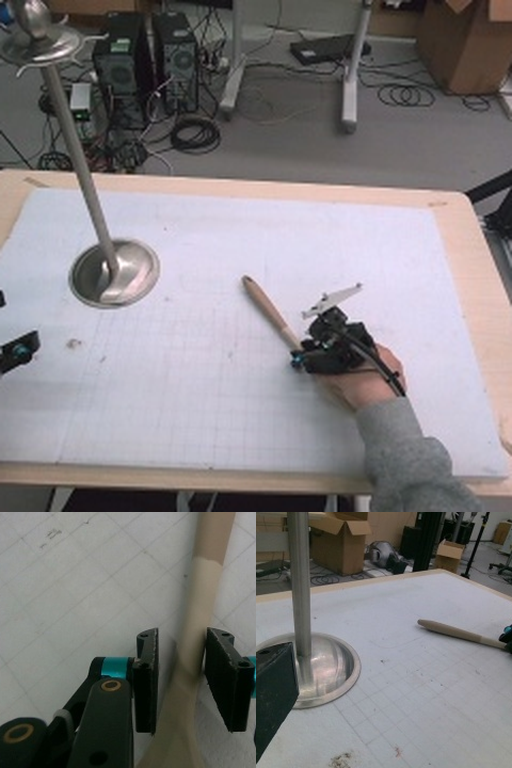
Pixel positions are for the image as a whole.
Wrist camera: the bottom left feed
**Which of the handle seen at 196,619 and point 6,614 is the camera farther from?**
Point 6,614.

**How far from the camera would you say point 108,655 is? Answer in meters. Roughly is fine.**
I'd say 0.12 meters.

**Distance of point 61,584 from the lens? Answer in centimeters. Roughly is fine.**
Its depth is about 13 centimeters.

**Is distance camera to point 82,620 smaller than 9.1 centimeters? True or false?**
false

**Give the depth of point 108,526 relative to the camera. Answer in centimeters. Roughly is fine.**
Its depth is about 14 centimeters.

